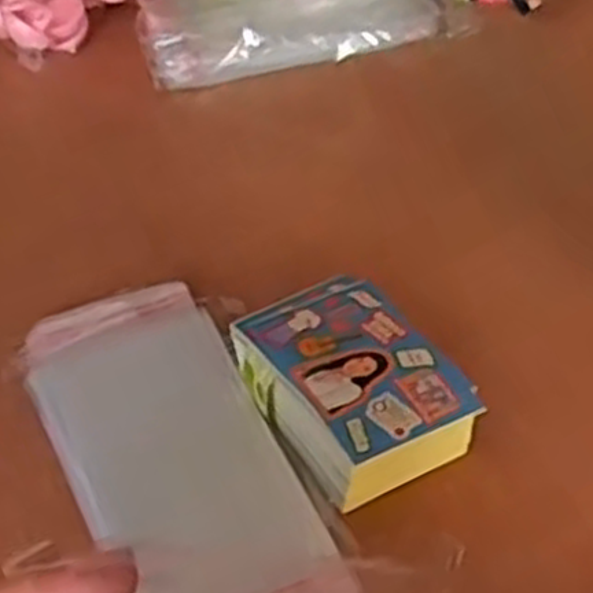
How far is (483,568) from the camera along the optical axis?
0.375 metres

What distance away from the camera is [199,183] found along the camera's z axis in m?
0.634

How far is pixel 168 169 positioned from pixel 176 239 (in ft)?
0.250

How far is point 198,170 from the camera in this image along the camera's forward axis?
0.644m

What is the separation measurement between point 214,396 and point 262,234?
165 millimetres

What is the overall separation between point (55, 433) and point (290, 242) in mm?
203

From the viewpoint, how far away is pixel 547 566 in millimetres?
372

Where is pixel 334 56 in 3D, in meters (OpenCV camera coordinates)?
(0.028, -0.170, 0.727)

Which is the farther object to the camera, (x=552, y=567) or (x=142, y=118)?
(x=142, y=118)

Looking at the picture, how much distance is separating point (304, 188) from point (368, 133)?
6.5cm

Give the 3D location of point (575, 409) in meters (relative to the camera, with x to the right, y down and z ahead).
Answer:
(0.124, 0.050, 0.435)

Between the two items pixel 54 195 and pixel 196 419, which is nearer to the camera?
pixel 196 419

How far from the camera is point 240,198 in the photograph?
2.030ft

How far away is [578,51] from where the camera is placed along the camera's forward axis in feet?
2.370

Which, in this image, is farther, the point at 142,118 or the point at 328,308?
the point at 142,118

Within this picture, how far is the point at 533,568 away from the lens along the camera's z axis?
37.2 centimetres

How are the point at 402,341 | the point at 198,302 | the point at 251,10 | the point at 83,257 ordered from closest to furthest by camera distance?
the point at 402,341, the point at 198,302, the point at 83,257, the point at 251,10

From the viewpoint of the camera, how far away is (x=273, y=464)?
42.0cm

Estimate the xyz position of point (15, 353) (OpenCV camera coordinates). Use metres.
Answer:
(-0.138, 0.029, 0.506)

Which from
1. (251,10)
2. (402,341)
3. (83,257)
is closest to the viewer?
(402,341)

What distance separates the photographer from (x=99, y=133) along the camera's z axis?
68.9 cm

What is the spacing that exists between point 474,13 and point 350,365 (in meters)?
0.441

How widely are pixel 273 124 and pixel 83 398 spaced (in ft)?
0.922
